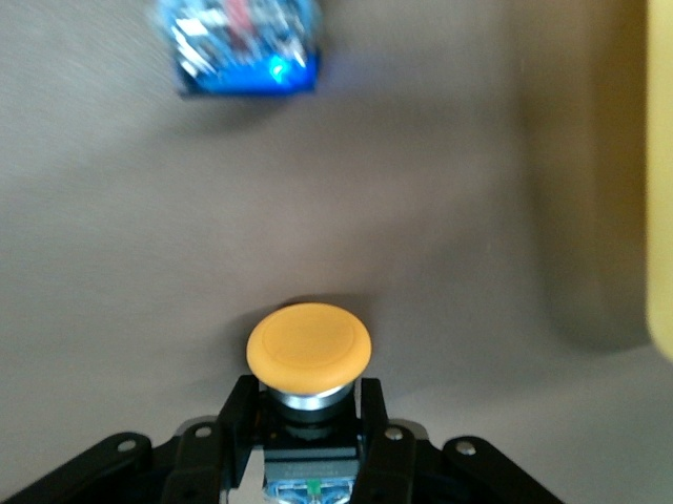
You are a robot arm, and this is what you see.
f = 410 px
At what distance from the camera does the point at x=55, y=385 appear?
A) 4.1 centimetres B) 15.9 centimetres C) 8.1 centimetres D) 2.1 centimetres
B)
When you look at this photo, can you tell me which of the two, the point at x=370, y=454 or the point at x=446, y=195, is positioned farther away from the camera that took it?
A) the point at x=370, y=454 B) the point at x=446, y=195
B)
Distance of the point at x=446, y=195 relative to the point at x=180, y=476?
A) 21.5 centimetres B) 3.0 centimetres C) 11.1 centimetres D) 5.7 centimetres
C)
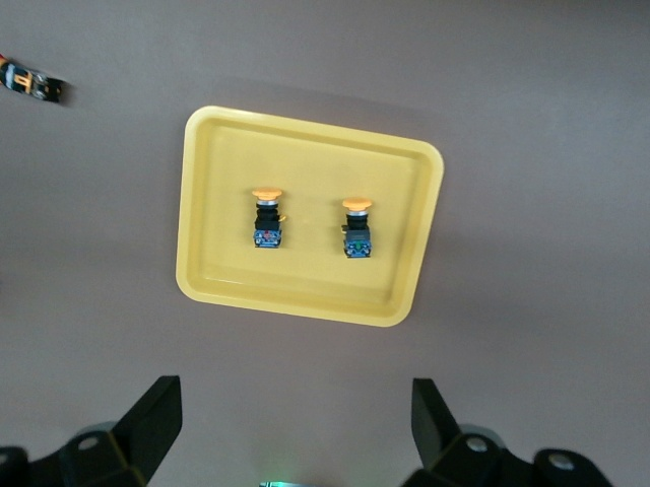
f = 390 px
At what distance from the camera does the point at x=457, y=152 appear?
A) 209.6 centimetres B) 26.8 centimetres C) 53.2 centimetres D) 105.6 centimetres
C)
When you look at this photo, can you tell me which of the two, the point at x=376, y=406 or the point at x=541, y=183, is positioned farther away from the camera that took it?
A) the point at x=541, y=183 B) the point at x=376, y=406
B)
Distance of the point at x=457, y=152 relative to the point at x=98, y=176?
A) 48.9 centimetres B) 25.6 centimetres
A)
